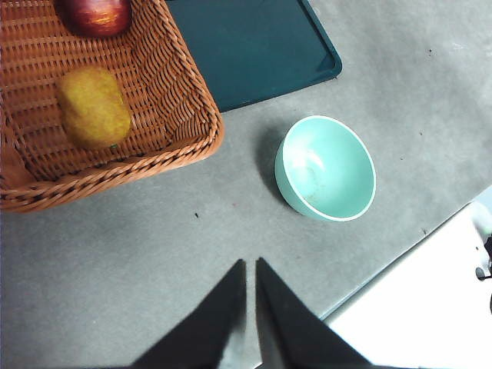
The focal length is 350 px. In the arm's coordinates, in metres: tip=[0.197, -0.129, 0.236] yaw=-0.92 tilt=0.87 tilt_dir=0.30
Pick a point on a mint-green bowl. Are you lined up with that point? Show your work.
Mint-green bowl: at (325, 173)
Going straight down, the gripper lands at: (161, 318)
Offset right in the picture ~ 0.183 m
Offset up in the picture ~ 0.172 m
Picture right, in the arm's axes = (cos(yaw), sin(yaw)) = (cos(-0.92), sin(-0.92)) = (0.606, -0.796)
Picture up, in the arm's axes = (-sin(yaw), cos(yaw)) = (0.796, 0.606)
Move = offset right * picture right + offset up * picture up = 0.183 * (0.606, -0.796) + 0.172 * (0.796, 0.606) = (0.248, -0.041) m
New position = tip + move = (0.197, -0.129) + (0.248, -0.041) = (0.445, -0.170) m
Length of the move = sqrt(0.248**2 + (-0.041)**2) = 0.251 m
Lined up (within 0.02 m)? 0.251 >= 0.02, so no
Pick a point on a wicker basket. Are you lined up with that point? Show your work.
Wicker basket: at (47, 173)
Going straight down, the gripper lands at: (161, 318)
Offset right in the picture ~ -0.110 m
Offset up in the picture ~ 0.110 m
Picture right, in the arm's axes = (cos(yaw), sin(yaw)) = (cos(-0.92), sin(-0.92)) = (0.606, -0.796)
Picture up, in the arm's axes = (-sin(yaw), cos(yaw)) = (0.796, 0.606)
Move = offset right * picture right + offset up * picture up = -0.110 * (0.606, -0.796) + 0.110 * (0.796, 0.606) = (0.021, 0.154) m
New position = tip + move = (0.197, -0.129) + (0.021, 0.154) = (0.218, 0.025) m
Length of the move = sqrt(0.021**2 + 0.154**2) = 0.155 m
Lined up (within 0.02 m)? 0.155 >= 0.02, so no
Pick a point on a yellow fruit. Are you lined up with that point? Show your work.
Yellow fruit: at (96, 114)
Going straight down, the gripper lands at: (161, 318)
Offset right in the picture ~ -0.077 m
Offset up in the picture ~ 0.145 m
Picture right, in the arm's axes = (cos(yaw), sin(yaw)) = (cos(-0.92), sin(-0.92)) = (0.606, -0.796)
Picture up, in the arm's axes = (-sin(yaw), cos(yaw)) = (0.796, 0.606)
Move = offset right * picture right + offset up * picture up = -0.077 * (0.606, -0.796) + 0.145 * (0.796, 0.606) = (0.069, 0.149) m
New position = tip + move = (0.197, -0.129) + (0.069, 0.149) = (0.266, 0.020) m
Length of the move = sqrt(0.069**2 + 0.149**2) = 0.164 m
Lined up (within 0.02 m)? 0.164 >= 0.02, so no
